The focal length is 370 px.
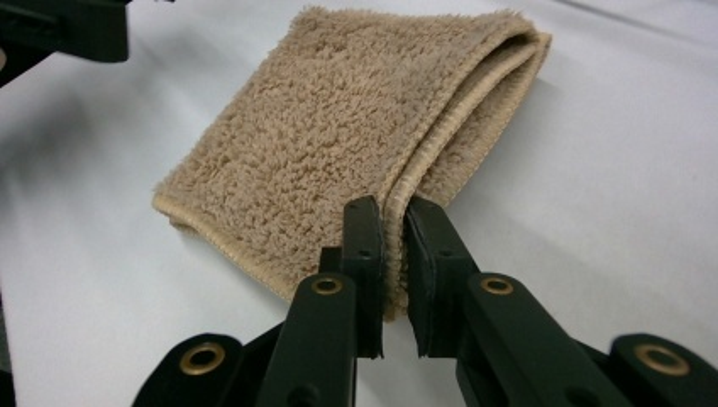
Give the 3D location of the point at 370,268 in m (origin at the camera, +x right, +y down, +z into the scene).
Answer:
(0.002, 0.013, 0.075)

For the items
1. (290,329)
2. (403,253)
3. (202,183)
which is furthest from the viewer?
(202,183)

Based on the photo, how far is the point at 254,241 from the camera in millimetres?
119

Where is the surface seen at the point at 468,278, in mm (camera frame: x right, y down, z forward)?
(21, 14, 70)

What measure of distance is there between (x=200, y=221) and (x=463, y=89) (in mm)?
102

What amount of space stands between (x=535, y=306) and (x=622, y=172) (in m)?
0.091

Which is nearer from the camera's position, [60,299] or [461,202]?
[461,202]

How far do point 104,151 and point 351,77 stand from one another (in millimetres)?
155

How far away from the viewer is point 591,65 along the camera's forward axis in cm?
14.8

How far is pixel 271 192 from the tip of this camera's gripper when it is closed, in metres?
0.046

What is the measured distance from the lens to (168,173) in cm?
17.2

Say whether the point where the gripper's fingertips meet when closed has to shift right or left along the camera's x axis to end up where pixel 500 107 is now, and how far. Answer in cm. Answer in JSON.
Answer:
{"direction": "right", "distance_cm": 3.8}

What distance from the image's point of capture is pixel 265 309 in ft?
0.447

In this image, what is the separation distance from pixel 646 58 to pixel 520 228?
0.290ft

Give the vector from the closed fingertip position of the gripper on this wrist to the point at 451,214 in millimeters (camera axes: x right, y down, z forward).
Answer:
(25, -2, 22)

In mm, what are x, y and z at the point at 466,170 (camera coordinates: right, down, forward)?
(32, -10, 109)

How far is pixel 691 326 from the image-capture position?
0.326ft

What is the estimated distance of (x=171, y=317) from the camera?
146 mm

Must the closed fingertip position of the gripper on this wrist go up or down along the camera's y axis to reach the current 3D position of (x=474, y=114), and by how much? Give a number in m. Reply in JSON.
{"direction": "up", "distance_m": 0.035}

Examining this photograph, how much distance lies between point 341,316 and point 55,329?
0.546 ft

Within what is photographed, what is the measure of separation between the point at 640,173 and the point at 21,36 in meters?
0.232

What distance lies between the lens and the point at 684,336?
9.9 centimetres

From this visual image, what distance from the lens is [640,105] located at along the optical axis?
0.440 feet

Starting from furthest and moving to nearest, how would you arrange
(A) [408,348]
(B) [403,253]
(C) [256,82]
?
1. (C) [256,82]
2. (A) [408,348]
3. (B) [403,253]

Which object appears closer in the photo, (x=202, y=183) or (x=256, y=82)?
(x=202, y=183)

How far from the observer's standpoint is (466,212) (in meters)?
0.133

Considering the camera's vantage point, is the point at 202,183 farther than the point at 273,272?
Yes
